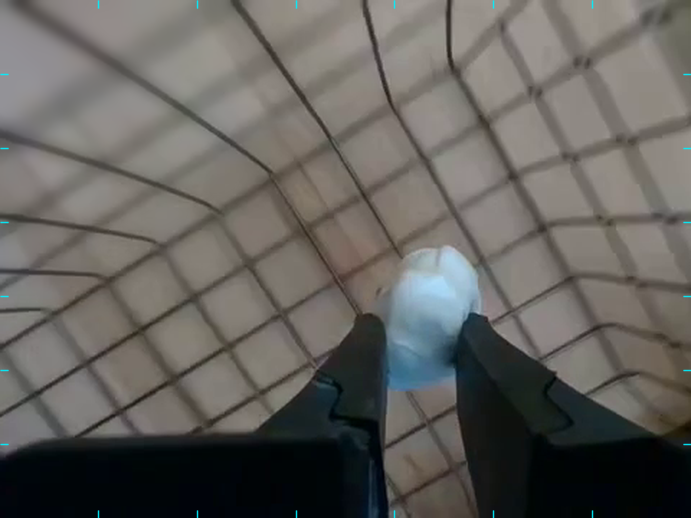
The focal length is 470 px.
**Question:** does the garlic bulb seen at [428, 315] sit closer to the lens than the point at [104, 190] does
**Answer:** yes

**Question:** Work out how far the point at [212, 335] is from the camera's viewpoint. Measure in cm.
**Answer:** Approximately 21.0 cm.

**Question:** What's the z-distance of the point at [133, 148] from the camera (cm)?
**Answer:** Somewhere near 20.1 cm.

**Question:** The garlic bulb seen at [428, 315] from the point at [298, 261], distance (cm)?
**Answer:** Around 11.3 cm.

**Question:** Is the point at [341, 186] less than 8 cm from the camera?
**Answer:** no

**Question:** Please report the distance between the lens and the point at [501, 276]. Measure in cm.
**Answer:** Estimated at 19.1 cm.

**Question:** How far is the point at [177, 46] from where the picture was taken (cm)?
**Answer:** 19.3 cm.

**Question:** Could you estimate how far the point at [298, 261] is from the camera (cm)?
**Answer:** It's roughly 20.0 cm from the lens.

